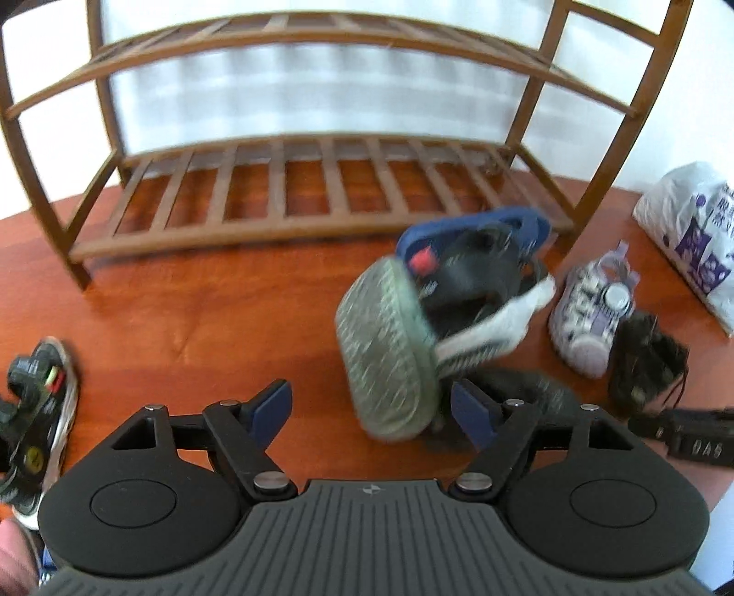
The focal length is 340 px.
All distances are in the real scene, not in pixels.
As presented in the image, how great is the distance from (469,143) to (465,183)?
0.07 meters

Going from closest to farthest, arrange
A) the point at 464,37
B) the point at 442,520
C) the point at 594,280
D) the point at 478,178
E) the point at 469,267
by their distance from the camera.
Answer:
1. the point at 442,520
2. the point at 469,267
3. the point at 464,37
4. the point at 594,280
5. the point at 478,178

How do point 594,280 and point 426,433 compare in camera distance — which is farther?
point 594,280

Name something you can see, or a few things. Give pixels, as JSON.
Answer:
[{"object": "wooden shoe rack", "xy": [320, 193]}]

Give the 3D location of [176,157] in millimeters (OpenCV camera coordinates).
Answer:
(-295, -213, 418)

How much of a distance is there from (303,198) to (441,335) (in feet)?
1.00

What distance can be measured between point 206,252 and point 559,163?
677mm

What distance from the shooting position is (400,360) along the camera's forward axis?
0.25 m

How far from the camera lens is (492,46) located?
0.34 metres

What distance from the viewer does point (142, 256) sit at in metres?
0.35

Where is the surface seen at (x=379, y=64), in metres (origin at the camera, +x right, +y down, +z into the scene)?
(0.008, -0.338, 0.408)

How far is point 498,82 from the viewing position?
455mm

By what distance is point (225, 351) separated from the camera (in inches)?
11.84

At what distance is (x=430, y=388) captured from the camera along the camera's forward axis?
9.09 inches

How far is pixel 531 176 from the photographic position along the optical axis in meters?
0.60

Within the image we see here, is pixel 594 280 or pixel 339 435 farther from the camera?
pixel 594 280

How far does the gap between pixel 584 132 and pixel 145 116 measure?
0.80m

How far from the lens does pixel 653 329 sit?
285mm
